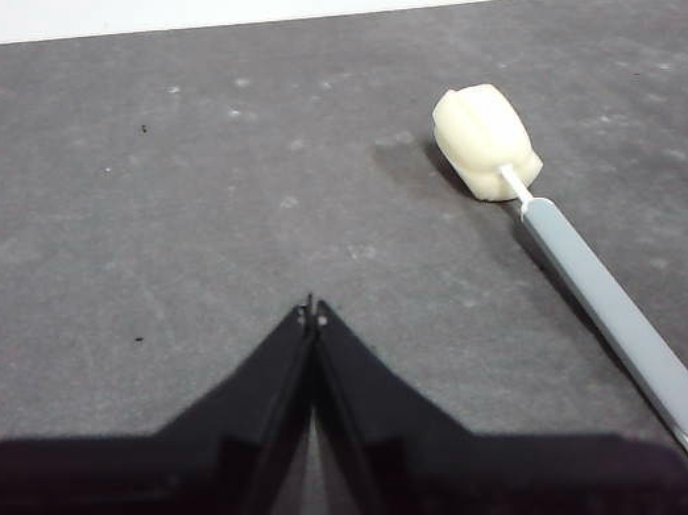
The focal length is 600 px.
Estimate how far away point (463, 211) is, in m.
0.380
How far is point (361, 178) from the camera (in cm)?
41.6
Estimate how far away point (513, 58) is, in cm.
60.9
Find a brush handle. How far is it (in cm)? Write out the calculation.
Location: (658, 369)
Endpoints: (606, 338), (639, 312)
Span in pixels = sqrt((639 - 606)^2 + (338 - 312)^2) = 42 px
Real span ≈ 1.9 cm
Depth = focal length * real span / span in pixels = 600 * 1.9 / 42 = 27.1 cm
